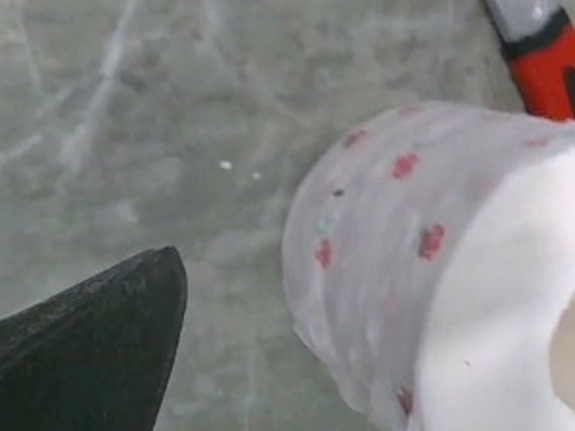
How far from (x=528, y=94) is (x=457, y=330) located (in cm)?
14.5

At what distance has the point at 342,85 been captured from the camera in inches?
11.35

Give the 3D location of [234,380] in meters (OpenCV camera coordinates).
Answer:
(-0.016, 0.056, 0.297)

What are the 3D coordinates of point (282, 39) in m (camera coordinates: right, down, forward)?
(0.000, -0.059, 0.279)

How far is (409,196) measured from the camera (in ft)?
0.713

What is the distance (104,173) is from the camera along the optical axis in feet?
0.892

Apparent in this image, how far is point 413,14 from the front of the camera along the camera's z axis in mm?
291

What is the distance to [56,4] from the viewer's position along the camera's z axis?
25.8 cm

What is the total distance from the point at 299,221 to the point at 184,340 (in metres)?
0.056

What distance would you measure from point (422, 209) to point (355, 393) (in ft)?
0.206

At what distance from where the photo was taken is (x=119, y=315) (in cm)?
12.8

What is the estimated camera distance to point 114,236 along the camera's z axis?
0.276 metres

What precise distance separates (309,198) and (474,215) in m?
0.100

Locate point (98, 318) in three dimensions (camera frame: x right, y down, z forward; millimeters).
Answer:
(-25, 14, 122)

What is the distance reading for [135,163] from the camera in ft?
0.898

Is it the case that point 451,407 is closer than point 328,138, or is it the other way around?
point 451,407

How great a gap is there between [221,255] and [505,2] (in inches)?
5.27

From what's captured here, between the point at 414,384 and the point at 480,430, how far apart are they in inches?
0.82

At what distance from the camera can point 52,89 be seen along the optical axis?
26.3 cm
